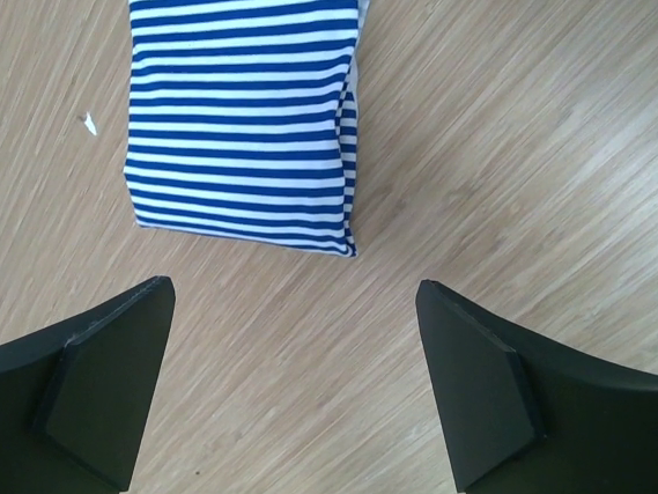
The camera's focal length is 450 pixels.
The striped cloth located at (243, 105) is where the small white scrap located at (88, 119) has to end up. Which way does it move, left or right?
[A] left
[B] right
B

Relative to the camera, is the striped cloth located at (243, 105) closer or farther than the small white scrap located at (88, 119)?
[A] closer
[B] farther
A

